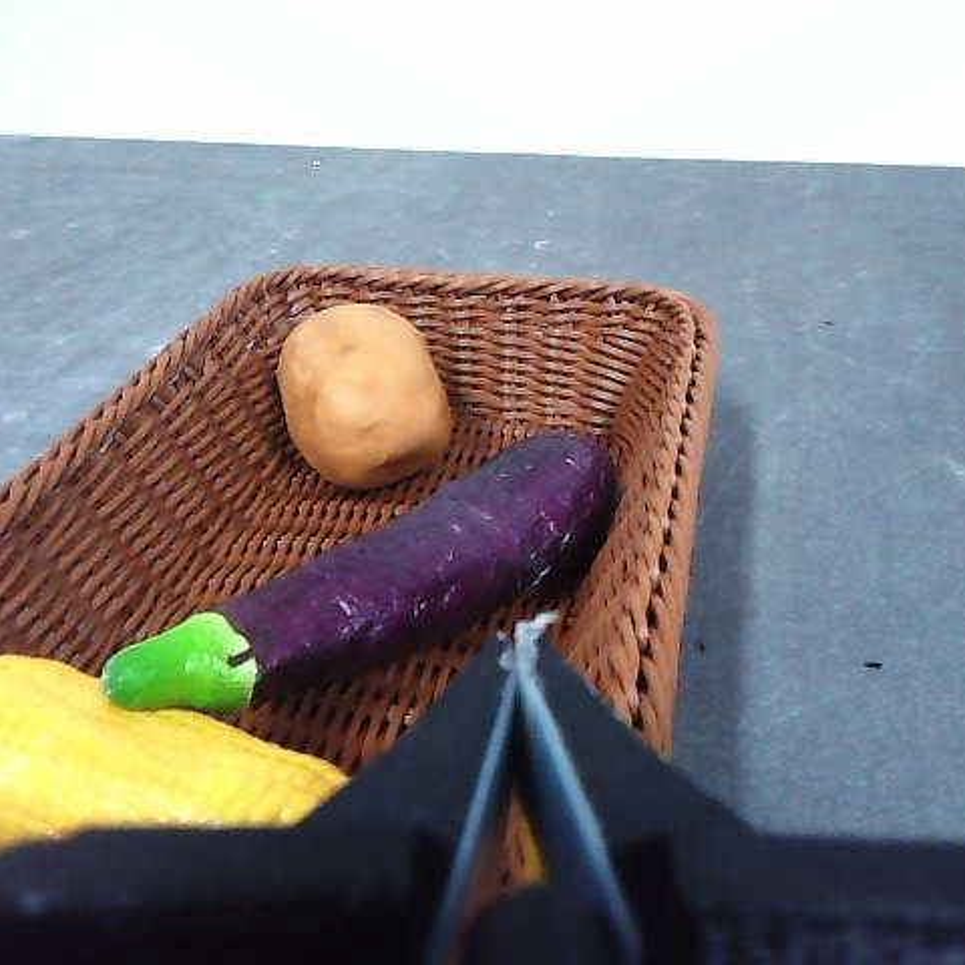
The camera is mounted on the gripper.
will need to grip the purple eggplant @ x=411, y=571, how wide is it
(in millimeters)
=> 33 millimeters
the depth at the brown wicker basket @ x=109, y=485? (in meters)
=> 0.282 meters
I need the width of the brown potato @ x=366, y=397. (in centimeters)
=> 5.5 centimeters
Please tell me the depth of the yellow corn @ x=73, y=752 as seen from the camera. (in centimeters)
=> 19.0 centimeters
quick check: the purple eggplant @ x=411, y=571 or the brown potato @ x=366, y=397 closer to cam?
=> The purple eggplant
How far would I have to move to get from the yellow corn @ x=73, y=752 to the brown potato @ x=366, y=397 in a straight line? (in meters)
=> 0.144 meters
